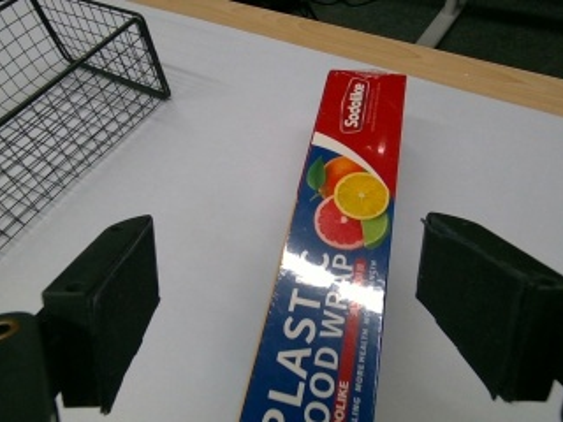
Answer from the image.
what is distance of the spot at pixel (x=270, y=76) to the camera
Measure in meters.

0.354

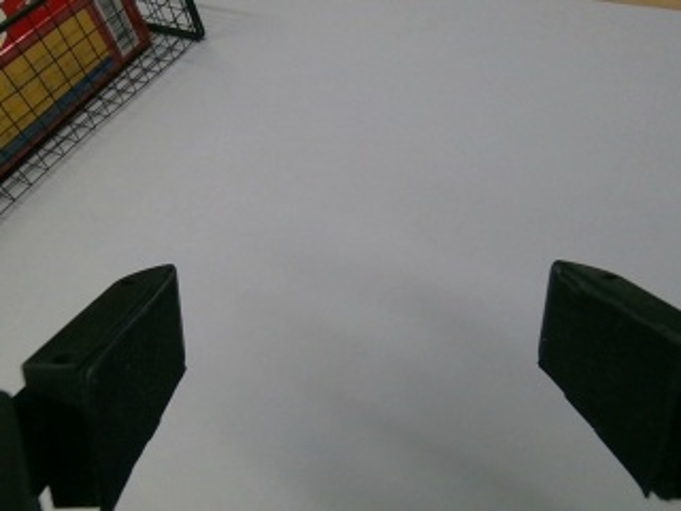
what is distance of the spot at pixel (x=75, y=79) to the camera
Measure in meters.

0.296

